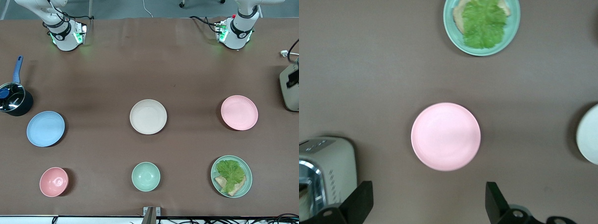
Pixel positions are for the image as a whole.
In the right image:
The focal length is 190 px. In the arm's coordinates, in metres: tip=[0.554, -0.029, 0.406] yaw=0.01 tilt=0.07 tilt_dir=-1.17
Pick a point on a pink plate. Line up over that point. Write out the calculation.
Pink plate: pixel (446, 136)
Going straight down, the gripper lands at: (433, 121)
Offset right in the picture ~ 0.036 m
Offset up in the picture ~ -0.047 m
Picture right, in the arm's axes = (cos(yaw), sin(yaw)) = (cos(0.01), sin(0.01)) = (1.000, 0.010)
Picture up, in the arm's axes = (-sin(yaw), cos(yaw)) = (-0.010, 1.000)
Move = offset right * picture right + offset up * picture up = 0.036 * (1.000, 0.010) + (-0.047) * (-0.010, 1.000) = (0.036, -0.047) m
Target = tip + move = (0.554, -0.029) + (0.036, -0.047) = (0.590, -0.076) m
Distance to move = sqrt(0.036**2 + (-0.047)**2) = 0.059 m
Lined up to begin with (within 0.02 m)? 0.059 >= 0.02, so no
